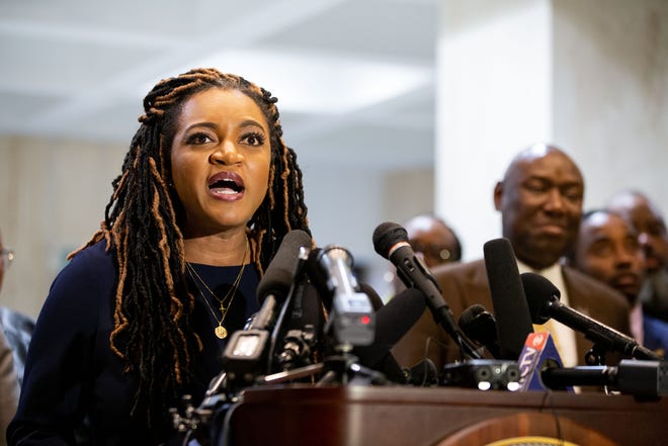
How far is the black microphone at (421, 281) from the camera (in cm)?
432.8
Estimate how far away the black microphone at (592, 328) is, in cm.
461.7
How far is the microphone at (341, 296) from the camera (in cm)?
359.6
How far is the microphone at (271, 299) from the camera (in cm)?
401.6
